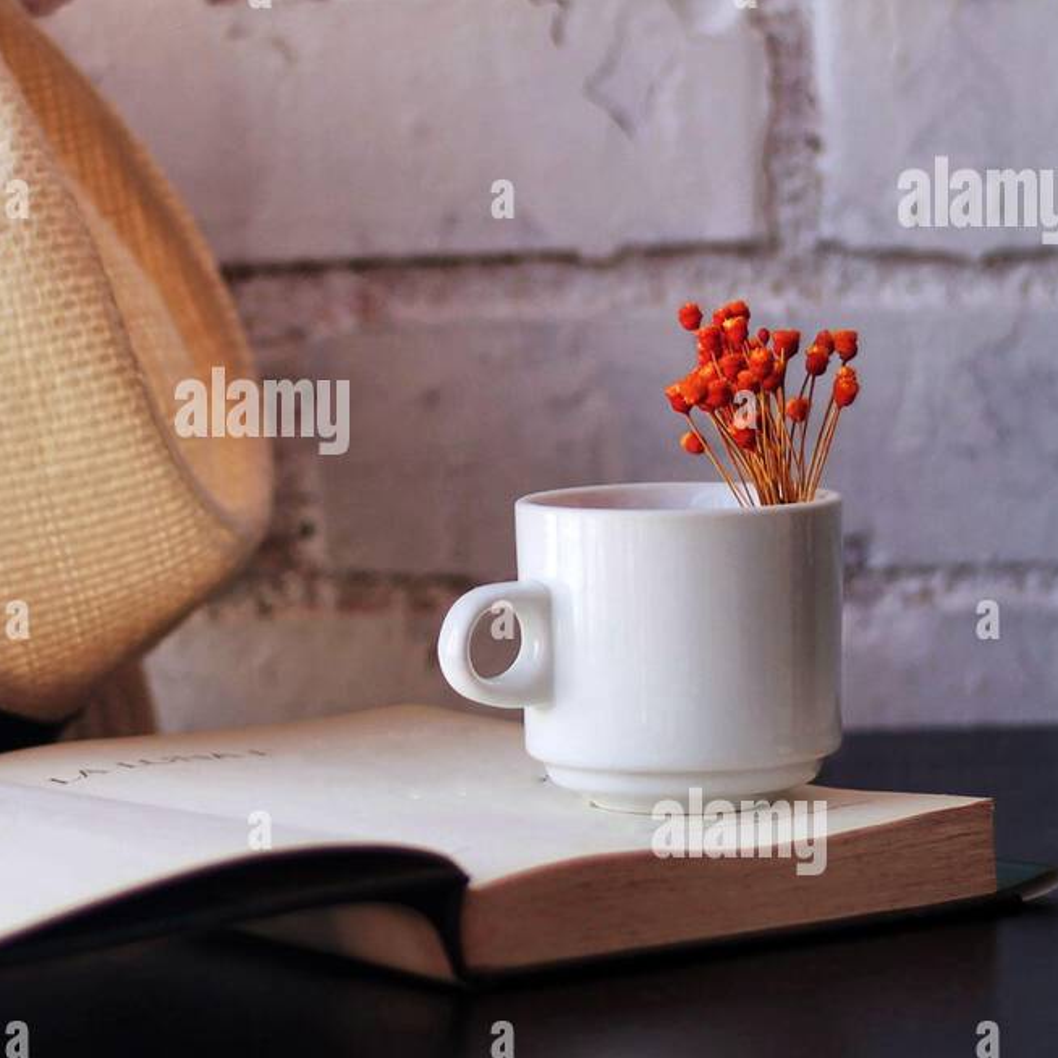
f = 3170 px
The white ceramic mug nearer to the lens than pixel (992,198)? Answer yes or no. yes
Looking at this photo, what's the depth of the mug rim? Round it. Around 69 cm.
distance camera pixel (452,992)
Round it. The depth is 64 cm.
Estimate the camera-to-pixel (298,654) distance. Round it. About 97 cm.
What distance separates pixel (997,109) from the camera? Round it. Approximately 96 cm.
